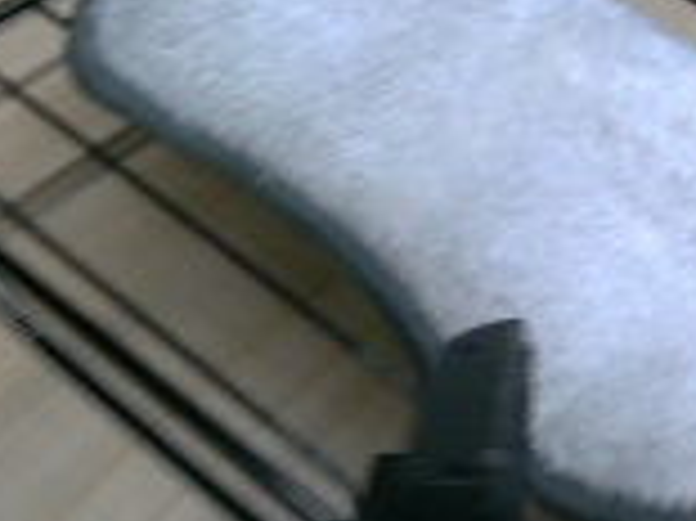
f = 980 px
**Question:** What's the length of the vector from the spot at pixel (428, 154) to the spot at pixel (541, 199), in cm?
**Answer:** 2 centimeters

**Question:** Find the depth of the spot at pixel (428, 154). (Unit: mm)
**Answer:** 163 millimeters

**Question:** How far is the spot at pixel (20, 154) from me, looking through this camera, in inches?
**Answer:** 9 inches

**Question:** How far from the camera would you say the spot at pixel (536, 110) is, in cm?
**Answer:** 17 centimeters

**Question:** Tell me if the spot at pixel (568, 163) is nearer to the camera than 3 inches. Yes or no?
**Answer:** no

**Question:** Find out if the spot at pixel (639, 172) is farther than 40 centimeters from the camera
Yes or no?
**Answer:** no

